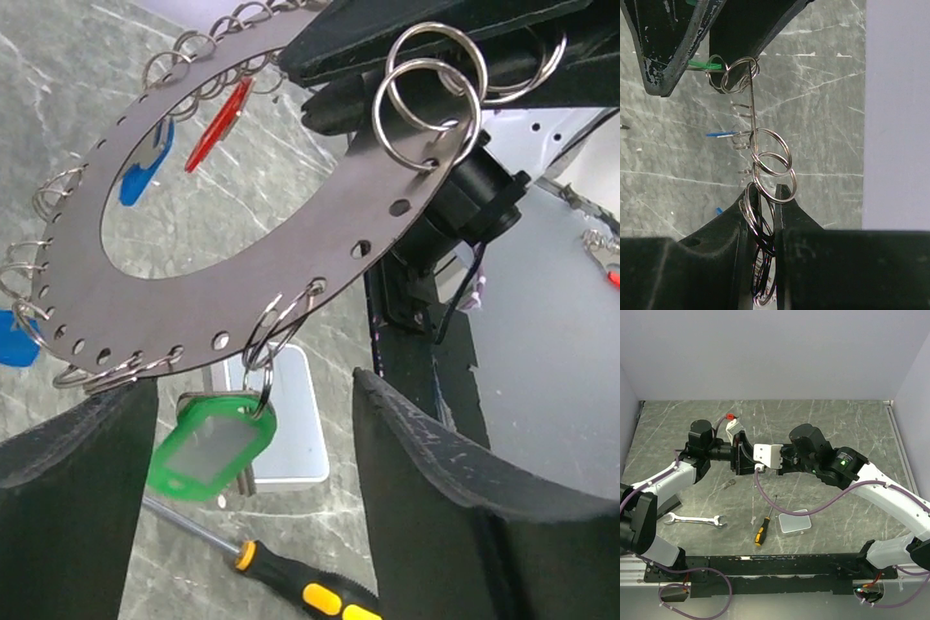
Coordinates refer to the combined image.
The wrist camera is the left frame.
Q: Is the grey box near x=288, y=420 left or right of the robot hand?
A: right
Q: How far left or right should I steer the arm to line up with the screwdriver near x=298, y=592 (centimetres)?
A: 1.9cm right
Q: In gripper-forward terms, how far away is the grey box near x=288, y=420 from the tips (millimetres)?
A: around 105mm
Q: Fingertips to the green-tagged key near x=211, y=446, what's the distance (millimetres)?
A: around 22mm
